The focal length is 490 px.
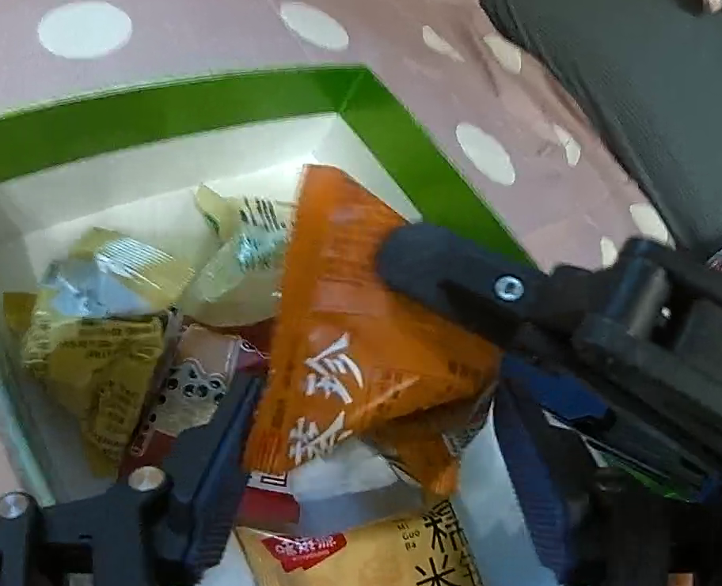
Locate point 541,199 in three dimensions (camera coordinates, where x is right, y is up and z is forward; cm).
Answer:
(16.3, 8.3, 41.1)

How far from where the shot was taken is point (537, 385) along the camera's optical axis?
0.151m

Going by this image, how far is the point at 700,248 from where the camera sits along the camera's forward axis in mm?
549

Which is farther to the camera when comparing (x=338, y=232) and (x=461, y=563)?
(x=461, y=563)

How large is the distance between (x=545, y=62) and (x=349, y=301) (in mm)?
666

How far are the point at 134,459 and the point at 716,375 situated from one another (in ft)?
0.536

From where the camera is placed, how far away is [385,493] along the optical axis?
0.628 feet

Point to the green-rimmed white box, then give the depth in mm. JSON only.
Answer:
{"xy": [148, 118], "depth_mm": 169}

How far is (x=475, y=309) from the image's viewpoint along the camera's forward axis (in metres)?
0.100

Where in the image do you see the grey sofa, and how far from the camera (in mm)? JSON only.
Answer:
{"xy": [702, 62], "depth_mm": 516}

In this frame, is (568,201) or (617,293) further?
(568,201)

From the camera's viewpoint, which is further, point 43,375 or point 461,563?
point 461,563

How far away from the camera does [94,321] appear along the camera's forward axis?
0.125m

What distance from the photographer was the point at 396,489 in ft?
0.637

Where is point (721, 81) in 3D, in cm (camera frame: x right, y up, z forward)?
(52.3, 30.1, 51.2)

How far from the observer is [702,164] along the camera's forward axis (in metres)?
0.531

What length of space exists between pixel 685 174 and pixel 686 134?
0.058 metres

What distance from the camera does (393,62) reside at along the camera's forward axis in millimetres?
405

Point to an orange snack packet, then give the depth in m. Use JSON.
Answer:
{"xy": [354, 347], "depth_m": 0.100}

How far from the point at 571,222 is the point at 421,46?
0.241m
